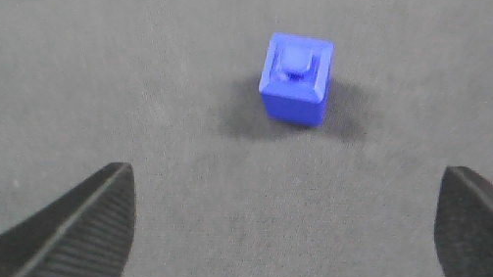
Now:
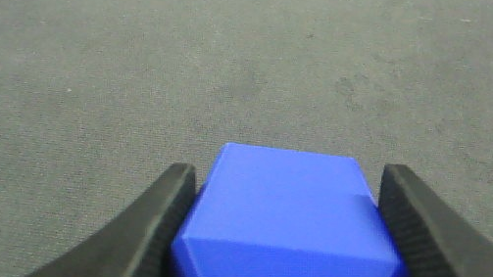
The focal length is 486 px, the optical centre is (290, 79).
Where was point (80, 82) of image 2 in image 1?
[28, 170]
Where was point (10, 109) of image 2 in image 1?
out of view
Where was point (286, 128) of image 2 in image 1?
[286, 211]
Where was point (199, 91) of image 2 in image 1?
[174, 165]
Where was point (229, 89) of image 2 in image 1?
[210, 157]
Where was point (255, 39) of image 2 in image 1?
[233, 69]
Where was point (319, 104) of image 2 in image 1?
[323, 167]
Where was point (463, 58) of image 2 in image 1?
out of view
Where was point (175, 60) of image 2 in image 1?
[138, 118]
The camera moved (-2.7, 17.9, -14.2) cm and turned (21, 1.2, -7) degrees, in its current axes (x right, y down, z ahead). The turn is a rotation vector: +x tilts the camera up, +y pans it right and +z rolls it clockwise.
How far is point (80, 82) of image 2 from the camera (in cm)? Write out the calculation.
In image 1: (28, 170)
Lens distortion: small
Corrected for the turn = (28, 170) rotated by (-21, -1.2, 7) degrees = (-46, 339)
Shift in y = 339 - 82 = 257 px
Pixels from centre = 339 - 79 = 260 px
Depth = (focal length × move down - pixels from centre × move ahead) / shift = (486 × 17.9 - 260 × (-14.2)) / 257 = (8699.4 - (-3692)) / 257 = 12391.4 / 257 = 48.2 cm
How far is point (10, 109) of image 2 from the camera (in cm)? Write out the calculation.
In image 1: out of view, so can't triangulate
Estimated depth ≈ 45.9 cm
